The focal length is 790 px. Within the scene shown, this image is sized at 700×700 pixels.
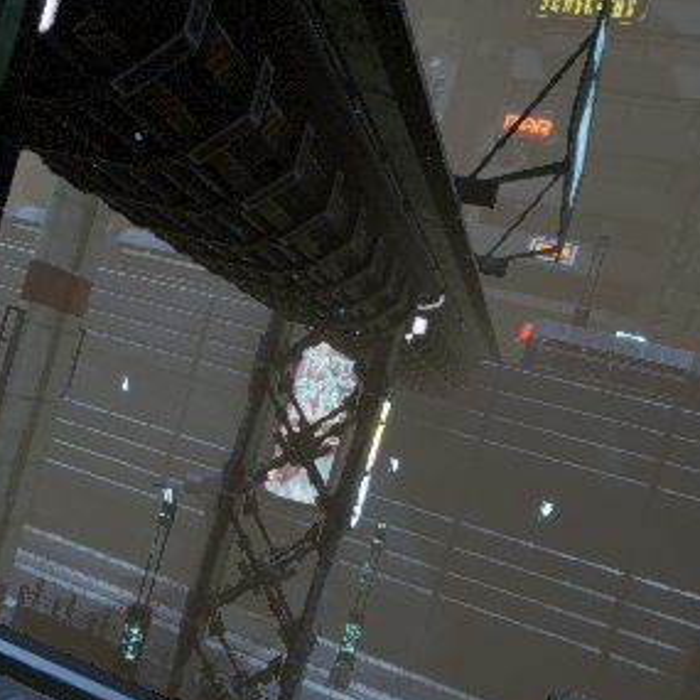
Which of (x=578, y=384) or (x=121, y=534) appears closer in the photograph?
(x=578, y=384)

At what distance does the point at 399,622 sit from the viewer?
1157 inches

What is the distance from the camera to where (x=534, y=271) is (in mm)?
40169

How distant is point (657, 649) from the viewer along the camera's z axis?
27.3 meters

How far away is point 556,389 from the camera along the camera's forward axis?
2934 centimetres

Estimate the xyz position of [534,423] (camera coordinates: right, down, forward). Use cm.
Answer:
(656, 281, 2939)

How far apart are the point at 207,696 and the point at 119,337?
66.2ft

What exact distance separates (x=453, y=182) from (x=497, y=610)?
68.5 ft

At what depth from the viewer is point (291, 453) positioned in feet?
56.7

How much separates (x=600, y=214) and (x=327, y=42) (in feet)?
110

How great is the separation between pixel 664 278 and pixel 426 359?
22.1 meters

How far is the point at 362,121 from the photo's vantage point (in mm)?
9735

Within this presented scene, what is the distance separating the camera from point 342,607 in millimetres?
29911

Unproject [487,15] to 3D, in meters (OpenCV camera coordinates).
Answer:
(7.20, -17.99, 45.56)

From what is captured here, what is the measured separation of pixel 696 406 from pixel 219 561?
1861cm

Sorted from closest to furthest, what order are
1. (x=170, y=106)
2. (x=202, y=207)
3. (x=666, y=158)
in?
(x=170, y=106), (x=202, y=207), (x=666, y=158)

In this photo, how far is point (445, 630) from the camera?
29.0 m

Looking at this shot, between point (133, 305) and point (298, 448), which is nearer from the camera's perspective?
point (298, 448)

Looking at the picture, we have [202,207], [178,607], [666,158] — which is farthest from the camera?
[666,158]

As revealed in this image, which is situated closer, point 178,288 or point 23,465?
point 23,465

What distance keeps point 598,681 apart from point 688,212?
22.6 m

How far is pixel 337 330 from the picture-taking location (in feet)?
53.2

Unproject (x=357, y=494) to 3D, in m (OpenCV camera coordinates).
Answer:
(0.10, 3.35, 17.75)
